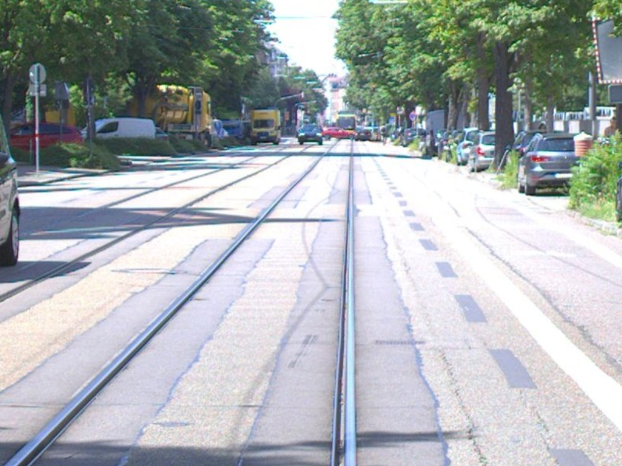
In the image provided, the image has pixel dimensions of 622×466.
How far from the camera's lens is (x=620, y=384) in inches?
647

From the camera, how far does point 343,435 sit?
13472 mm

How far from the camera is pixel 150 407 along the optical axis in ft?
48.5

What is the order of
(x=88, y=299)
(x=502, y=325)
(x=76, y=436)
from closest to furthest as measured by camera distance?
(x=76, y=436), (x=502, y=325), (x=88, y=299)

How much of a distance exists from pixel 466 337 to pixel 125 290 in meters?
6.11

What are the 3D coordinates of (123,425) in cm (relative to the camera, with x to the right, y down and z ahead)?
(-97, 98, 1389)

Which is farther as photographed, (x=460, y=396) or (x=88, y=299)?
(x=88, y=299)

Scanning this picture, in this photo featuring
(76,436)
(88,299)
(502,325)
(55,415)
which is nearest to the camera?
(76,436)

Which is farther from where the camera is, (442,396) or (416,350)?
(416,350)

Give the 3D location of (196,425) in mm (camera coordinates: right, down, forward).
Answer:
(-588, 981, 13826)

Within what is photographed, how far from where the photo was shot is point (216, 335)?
20021 millimetres

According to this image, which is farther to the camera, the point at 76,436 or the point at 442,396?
the point at 442,396

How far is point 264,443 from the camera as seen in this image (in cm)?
1314

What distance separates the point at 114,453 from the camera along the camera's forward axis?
41.5 feet

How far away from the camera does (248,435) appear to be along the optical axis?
43.8 feet

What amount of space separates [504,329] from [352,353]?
2.72 m

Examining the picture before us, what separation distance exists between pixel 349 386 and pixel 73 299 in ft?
26.3

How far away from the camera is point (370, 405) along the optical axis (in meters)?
15.2

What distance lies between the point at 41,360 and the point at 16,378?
1.34 meters

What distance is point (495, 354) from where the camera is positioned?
18.2m

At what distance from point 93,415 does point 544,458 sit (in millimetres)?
3002

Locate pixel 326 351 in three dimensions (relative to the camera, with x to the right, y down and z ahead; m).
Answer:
(0.11, 0.82, 18.64)

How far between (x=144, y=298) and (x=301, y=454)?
11.6 m
